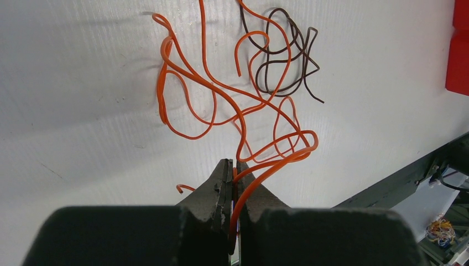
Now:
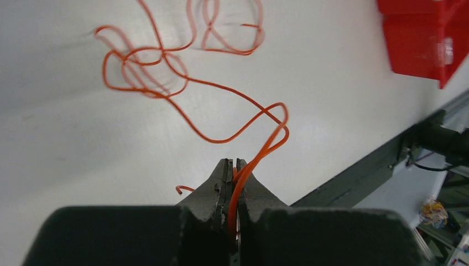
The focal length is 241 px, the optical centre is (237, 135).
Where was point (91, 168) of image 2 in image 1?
[161, 162]
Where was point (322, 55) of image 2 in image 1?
[390, 66]
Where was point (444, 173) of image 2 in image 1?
[457, 193]
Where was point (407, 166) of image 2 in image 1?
[430, 183]
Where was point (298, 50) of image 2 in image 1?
[371, 59]
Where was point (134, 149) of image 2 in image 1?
[203, 146]
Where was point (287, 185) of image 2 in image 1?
[326, 193]
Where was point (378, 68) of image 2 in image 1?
[433, 84]
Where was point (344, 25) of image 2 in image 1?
[417, 38]
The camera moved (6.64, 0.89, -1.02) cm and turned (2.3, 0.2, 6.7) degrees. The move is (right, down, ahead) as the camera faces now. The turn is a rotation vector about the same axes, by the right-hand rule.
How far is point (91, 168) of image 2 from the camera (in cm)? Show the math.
In image 1: (161, 162)
Lens distortion: small
Corrected for the turn = (161, 162) rotated by (-2.3, -0.2, -6.7) degrees = (164, 181)
Disparity in x = 164 - 91 = 73 px
Pixels from centre = 164 - 237 = -73 px
Depth = (focal length * move right - pixels from centre * move ahead) / disparity = (241 * 6.64 - (-73) * (-1.02)) / 73 = (1600.24 - 74.46) / 73 = 1525.78 / 73 = 20.9 cm
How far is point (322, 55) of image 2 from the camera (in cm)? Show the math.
In image 1: (390, 66)
Lens distortion: small
Corrected for the turn = (390, 66) rotated by (-2.3, -0.2, -6.7) degrees = (379, 59)
Disparity in x = 379 - 322 = 57 px
Pixels from centre = 379 - 237 = 142 px
Depth = (focal length * move right - pixels from centre * move ahead) / disparity = (241 * 6.64 - 142 * (-1.02)) / 57 = (1600.24 - (-144.84)) / 57 = 1745.08 / 57 = 30.6 cm
